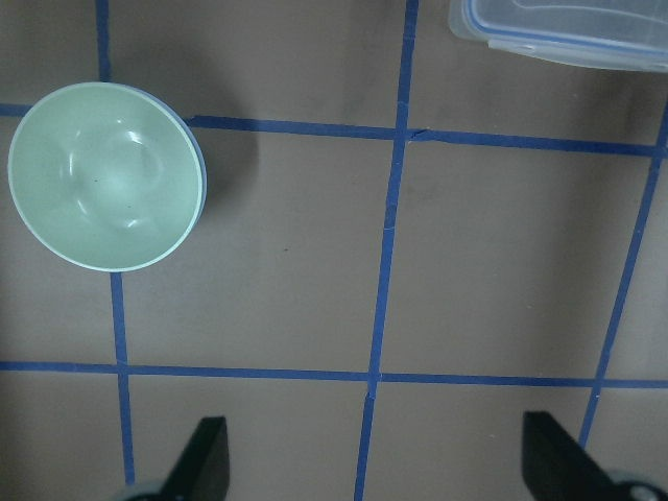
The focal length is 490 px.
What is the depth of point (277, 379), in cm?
48.7
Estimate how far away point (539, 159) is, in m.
0.431
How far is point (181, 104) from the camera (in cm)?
40.6
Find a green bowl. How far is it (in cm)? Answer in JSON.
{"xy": [108, 172], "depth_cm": 40.5}
